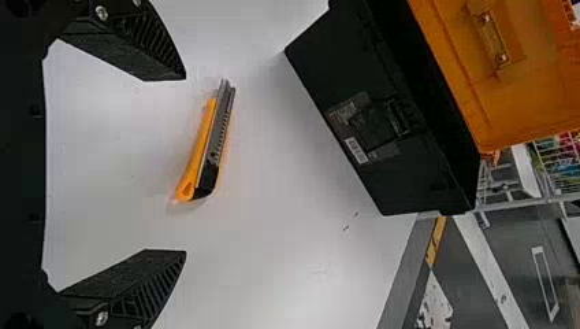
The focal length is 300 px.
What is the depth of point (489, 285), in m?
3.023
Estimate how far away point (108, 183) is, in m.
0.247
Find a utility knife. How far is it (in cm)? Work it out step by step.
Pixel: (207, 140)
Edge pixels: (196, 138), (223, 148)
Size in pixels = √((223 - 196)² + (148 - 138)²) = 29 px
Physical size ≈ 2.9 cm
Depth = focal length × physical size / size in pixels = 300 × 2.9 / 29 = 30.0 cm
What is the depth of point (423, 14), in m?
0.517
